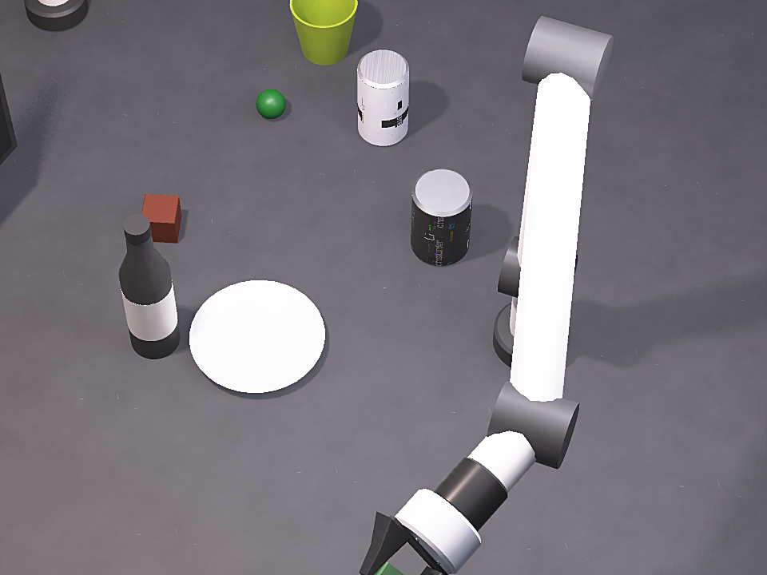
Depth to the can at x=383, y=97, please. Round it. Answer: roughly 8ft
Could you estimate how far the block at x=163, y=216 is from the camera? Round it. Answer: roughly 8ft
What's the camera depth reading for the plate at x=256, y=336? Round it. Answer: roughly 8ft
Depth to the cup at x=323, y=28, please. Round it. Answer: roughly 8ft
Tell me if the point at x=413, y=193 is nearer to the camera than 5ft. Answer: no
